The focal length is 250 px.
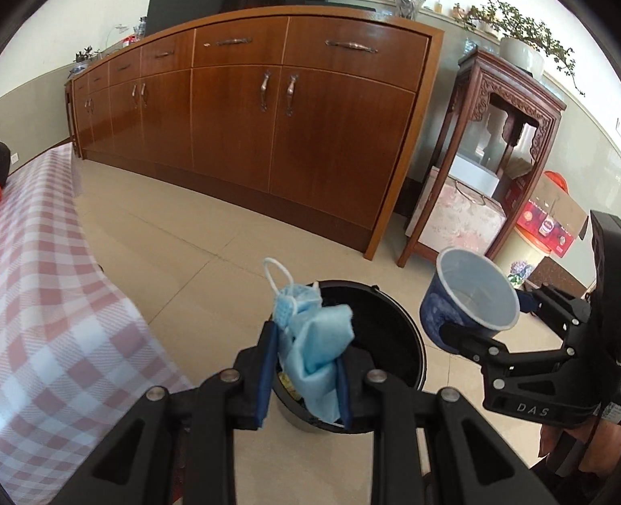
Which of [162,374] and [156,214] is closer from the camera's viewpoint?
[162,374]

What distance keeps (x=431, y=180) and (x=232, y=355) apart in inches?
28.67

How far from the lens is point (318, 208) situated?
810 mm

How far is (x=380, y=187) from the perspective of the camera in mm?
678

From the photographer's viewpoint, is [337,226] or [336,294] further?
[337,226]

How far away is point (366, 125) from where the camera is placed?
58.8cm

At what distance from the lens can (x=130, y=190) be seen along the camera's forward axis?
96.8cm

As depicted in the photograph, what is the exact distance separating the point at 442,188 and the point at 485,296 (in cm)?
54.5

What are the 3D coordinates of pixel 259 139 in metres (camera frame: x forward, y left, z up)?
(0.730, 0.162, 0.370)

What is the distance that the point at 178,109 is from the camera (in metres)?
0.76

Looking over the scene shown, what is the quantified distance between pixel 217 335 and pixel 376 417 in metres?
0.55

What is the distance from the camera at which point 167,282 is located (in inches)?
24.49

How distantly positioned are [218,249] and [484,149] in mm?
1116

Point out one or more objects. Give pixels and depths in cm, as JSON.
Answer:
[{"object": "crumpled blue face mask", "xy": [313, 339], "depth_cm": 8.4}, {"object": "black trash bin", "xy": [394, 315], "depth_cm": 38.2}]

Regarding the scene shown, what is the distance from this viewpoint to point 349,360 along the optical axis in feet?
0.28

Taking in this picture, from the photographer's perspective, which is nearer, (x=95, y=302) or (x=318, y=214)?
(x=95, y=302)

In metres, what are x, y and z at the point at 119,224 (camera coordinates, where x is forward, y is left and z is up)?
(0.775, 0.766, 0.127)

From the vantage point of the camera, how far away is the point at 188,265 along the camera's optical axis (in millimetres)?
681
